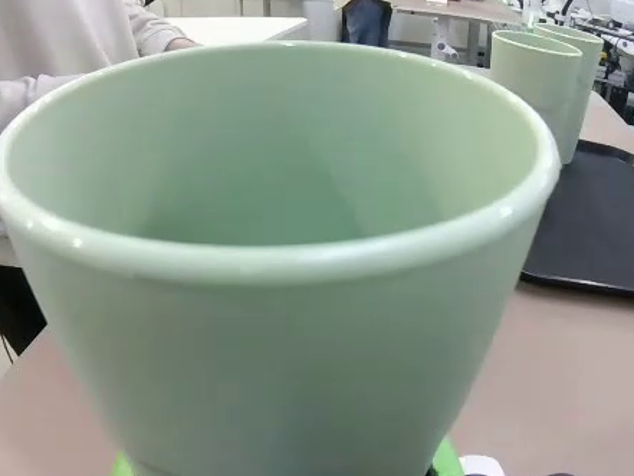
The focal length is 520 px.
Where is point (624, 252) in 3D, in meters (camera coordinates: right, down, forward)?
(0.287, 0.012, 0.429)

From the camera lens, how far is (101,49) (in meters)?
0.520

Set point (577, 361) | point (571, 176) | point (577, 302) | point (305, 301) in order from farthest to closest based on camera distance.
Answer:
1. point (571, 176)
2. point (577, 302)
3. point (577, 361)
4. point (305, 301)

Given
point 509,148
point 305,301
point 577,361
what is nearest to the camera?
point 305,301

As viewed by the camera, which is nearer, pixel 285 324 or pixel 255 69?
pixel 285 324

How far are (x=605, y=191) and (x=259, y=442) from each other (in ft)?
1.918

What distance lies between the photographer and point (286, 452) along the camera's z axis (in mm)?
61

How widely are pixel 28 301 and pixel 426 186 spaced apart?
1.903 ft

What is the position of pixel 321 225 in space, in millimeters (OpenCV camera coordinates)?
(1, -3, 118)

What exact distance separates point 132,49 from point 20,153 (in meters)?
0.593

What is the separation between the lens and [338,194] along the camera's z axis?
4.48 inches

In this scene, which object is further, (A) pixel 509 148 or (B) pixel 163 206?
(B) pixel 163 206

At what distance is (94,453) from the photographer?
24.6 cm

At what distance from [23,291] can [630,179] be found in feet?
2.436

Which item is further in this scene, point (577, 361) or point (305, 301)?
point (577, 361)

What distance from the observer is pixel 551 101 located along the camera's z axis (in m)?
0.407

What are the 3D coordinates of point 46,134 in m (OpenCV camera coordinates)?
(-0.043, -0.017, 0.075)

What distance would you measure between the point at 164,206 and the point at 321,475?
63 millimetres

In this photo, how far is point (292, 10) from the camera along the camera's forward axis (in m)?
3.772

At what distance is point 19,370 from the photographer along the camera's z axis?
0.954 ft

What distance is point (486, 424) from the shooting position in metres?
0.274

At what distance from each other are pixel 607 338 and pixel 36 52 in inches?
22.21

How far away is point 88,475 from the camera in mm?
233
